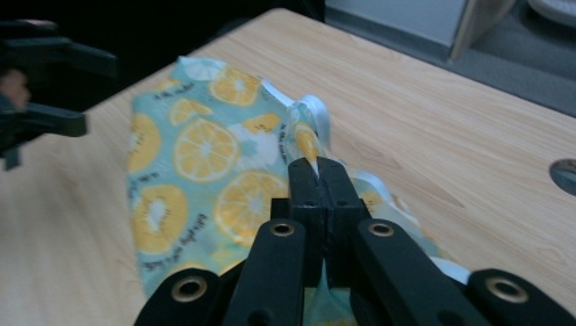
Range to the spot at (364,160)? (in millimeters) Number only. 337
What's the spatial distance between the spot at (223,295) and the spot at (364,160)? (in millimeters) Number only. 298
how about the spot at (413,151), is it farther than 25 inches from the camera No.
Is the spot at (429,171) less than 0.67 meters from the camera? Yes.
